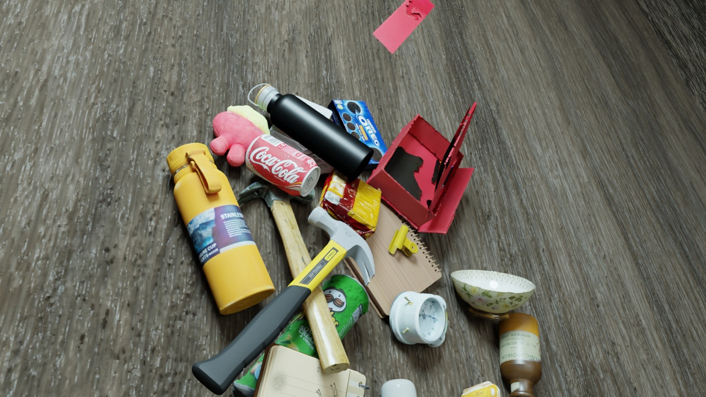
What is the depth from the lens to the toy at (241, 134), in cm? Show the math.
Edge pixels: (255, 110), (216, 154)
Actual size across the line of sight ~ 9.4 cm
Size in pixels = sqrt((255 - 216)**2 + (154 - 110)**2) = 59 px
Focal length ~ 510 px
Depth = focal length * actual size / size in pixels = 510 * 9.4 / 59 = 81.3 cm
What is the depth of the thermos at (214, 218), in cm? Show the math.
Edge pixels: (183, 144), (249, 308)
Actual size across the line of sight ~ 23.8 cm
Size in pixels = sqrt((249 - 183)**2 + (308 - 144)**2) = 177 px
Depth = focal length * actual size / size in pixels = 510 * 23.8 / 177 = 68.6 cm
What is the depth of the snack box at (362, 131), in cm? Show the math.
Edge pixels: (331, 100), (376, 166)
Actual size across the line of sight ~ 15.4 cm
Size in pixels = sqrt((376 - 331)**2 + (166 - 100)**2) = 80 px
Depth = focal length * actual size / size in pixels = 510 * 15.4 / 80 = 98.2 cm
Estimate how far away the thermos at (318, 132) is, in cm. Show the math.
Edge pixels: (253, 87), (365, 168)
Actual size across the line of sight ~ 22.8 cm
Size in pixels = sqrt((365 - 253)**2 + (168 - 87)**2) = 138 px
Depth = focal length * actual size / size in pixels = 510 * 22.8 / 138 = 84.3 cm
